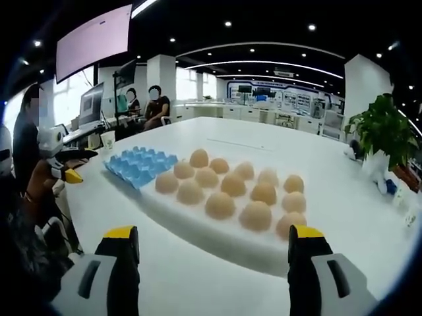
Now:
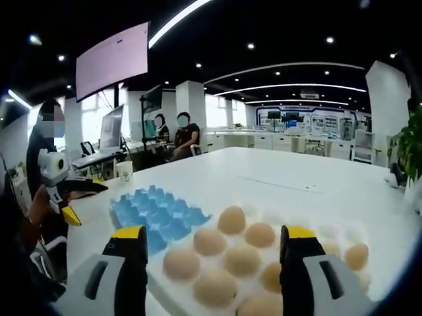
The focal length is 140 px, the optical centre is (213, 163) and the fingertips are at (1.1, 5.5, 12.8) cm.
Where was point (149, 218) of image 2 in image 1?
[139, 165]
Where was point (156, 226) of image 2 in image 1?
[146, 168]
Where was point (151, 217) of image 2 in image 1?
[140, 165]
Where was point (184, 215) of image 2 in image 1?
[164, 160]
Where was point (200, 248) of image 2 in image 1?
[178, 175]
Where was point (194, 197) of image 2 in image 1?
[171, 150]
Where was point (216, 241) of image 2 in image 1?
[189, 171]
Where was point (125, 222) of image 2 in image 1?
[120, 171]
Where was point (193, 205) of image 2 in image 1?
[170, 154]
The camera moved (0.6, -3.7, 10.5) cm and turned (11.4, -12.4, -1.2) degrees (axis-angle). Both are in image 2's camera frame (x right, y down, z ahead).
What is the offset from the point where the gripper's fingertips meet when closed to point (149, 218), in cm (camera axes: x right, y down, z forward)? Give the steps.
Match in image 1: (139, 165)
Lens distortion: too large to triangulate
Estimated depth ≈ 22.4 cm
Right of the camera ≈ -11.7 cm
Down from the camera ≈ 10.1 cm
From the fingertips = (right, down, depth) − fingertips = (-11.7, 10.1, 22.4) − (1.1, 5.5, 12.8) = (-12.8, 4.6, 9.6) cm
Would the fingertips close on that exact spot? no
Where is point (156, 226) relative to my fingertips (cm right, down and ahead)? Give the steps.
Match in image 1: (146, 168)
Lens distortion: too large to triangulate
Estimated depth ≈ 19.9 cm
Right of the camera ≈ -9.2 cm
Down from the camera ≈ 10.4 cm
From the fingertips = (right, down, depth) − fingertips = (-9.2, 10.4, 19.9) − (1.1, 5.5, 12.8) = (-10.3, 4.9, 7.1) cm
Would the fingertips close on that exact spot? no
